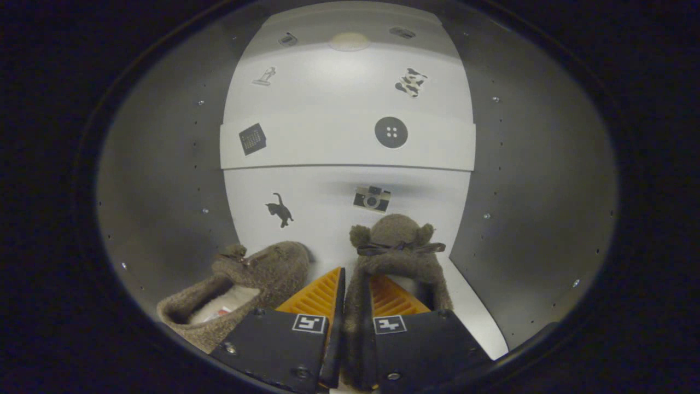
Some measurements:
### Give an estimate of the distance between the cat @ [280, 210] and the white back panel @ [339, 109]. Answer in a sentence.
The distance is about 160 mm.

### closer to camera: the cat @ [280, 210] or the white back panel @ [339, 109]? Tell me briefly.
The white back panel.

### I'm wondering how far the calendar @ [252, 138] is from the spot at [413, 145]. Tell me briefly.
Looks like 196 mm.

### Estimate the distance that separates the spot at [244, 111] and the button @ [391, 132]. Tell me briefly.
roughly 191 mm

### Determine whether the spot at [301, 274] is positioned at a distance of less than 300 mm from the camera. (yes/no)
Yes.

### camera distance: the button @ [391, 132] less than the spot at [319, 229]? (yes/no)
Yes.

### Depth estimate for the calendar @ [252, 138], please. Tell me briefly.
Somewhere near 185 mm.

